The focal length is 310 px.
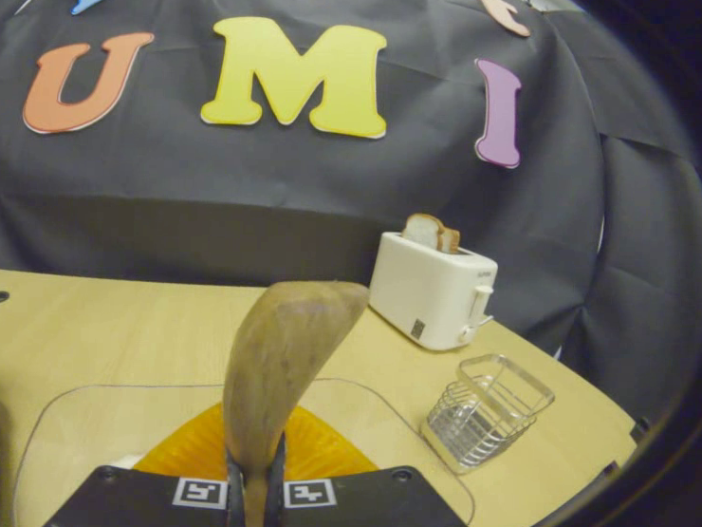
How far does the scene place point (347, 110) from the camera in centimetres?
55.4

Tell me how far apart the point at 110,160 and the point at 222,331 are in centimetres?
44.6

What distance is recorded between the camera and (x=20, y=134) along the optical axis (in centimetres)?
34.4

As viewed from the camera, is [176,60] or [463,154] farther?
[463,154]

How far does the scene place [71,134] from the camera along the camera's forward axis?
0.399 metres

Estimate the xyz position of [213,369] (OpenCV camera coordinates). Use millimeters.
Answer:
(-148, 136, 309)

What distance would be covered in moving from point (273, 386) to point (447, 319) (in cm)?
41.8

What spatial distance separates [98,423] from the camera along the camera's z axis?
0.572 ft

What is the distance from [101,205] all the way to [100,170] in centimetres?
8.4

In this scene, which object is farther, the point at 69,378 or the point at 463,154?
the point at 463,154

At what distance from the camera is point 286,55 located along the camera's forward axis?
1.616 feet

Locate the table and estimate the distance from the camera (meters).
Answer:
(103,335), 0.305 meters

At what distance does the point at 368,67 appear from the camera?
21.20 inches

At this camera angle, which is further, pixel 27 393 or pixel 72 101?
pixel 72 101

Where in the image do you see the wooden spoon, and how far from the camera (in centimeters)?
(282, 364), 7.6 centimeters

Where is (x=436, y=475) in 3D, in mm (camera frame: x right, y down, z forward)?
(96, 200, 209)

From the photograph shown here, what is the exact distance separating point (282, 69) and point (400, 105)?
24.7 cm

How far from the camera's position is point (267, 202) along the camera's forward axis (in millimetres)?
560

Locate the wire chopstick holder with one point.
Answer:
[484,411]

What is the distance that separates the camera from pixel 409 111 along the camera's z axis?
1.915 feet

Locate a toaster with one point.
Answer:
(432, 292)
